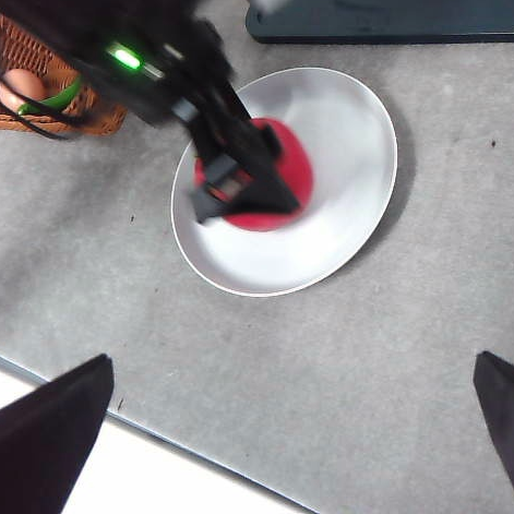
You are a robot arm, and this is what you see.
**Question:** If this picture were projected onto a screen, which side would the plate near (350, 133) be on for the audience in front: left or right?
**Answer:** right

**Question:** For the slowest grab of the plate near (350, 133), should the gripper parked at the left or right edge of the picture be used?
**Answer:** left

